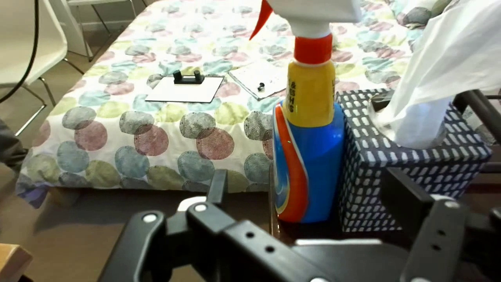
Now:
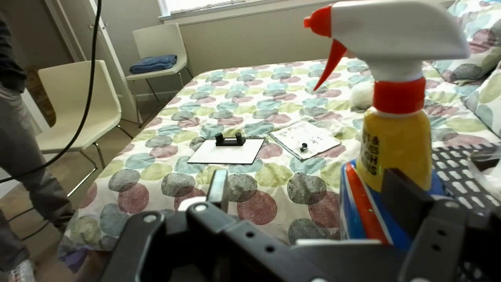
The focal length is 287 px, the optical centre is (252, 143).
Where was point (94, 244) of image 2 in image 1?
[54, 181]
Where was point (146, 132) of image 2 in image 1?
[98, 67]
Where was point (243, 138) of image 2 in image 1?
[202, 76]
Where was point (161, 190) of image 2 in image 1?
[119, 127]
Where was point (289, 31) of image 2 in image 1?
out of view
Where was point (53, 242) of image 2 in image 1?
[8, 181]
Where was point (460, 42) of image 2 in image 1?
[354, 11]
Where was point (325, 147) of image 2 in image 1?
[281, 87]
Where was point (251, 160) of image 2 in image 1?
[210, 99]
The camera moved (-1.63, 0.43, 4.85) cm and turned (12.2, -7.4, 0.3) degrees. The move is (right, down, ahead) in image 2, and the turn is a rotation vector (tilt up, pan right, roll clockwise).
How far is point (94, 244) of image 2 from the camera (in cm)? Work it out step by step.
In image 1: (54, 181)
Lens distortion: small
With the camera's turn undone = (54, 181) rotated by (-12.2, 7.4, -0.3) degrees = (97, 241)
Shift in x = 97 - 94 = 3 px, too small to triangulate
Depth: about 112.7 cm
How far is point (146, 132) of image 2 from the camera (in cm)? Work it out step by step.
In image 1: (98, 67)
Lens distortion: small
With the camera's turn undone = (98, 67) rotated by (-12.2, 7.4, -0.3) degrees = (147, 133)
Shift in x = 147 - 146 = 1 px, too small to triangulate
Depth: about 152.2 cm
